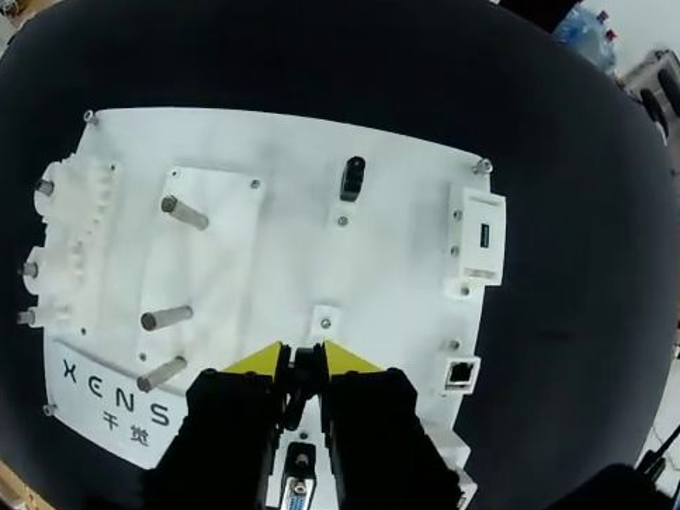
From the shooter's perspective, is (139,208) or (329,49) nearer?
(139,208)

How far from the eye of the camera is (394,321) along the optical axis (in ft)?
0.523

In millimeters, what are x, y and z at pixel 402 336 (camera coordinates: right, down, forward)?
(35, 45, 159)

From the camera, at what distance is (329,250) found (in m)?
0.159

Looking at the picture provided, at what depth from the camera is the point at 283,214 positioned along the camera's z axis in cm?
15.8

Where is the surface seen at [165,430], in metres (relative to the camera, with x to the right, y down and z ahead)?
(-0.106, 0.113, 0.139)

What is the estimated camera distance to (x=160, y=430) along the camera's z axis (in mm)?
138

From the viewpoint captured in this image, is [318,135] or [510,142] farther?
[510,142]

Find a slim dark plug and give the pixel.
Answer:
(301, 384)

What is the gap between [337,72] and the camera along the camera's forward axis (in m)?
0.176

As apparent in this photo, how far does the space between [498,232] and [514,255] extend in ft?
0.146

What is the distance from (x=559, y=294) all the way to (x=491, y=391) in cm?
8.9

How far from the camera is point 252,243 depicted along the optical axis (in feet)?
0.498

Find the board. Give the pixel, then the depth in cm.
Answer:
(388, 276), 16.1 cm

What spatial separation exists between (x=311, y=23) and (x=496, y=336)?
26.3 cm

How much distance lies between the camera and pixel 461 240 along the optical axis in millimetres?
146

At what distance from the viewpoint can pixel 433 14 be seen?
19.1 centimetres

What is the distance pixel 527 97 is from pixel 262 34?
0.224m

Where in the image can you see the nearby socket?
[461, 371]
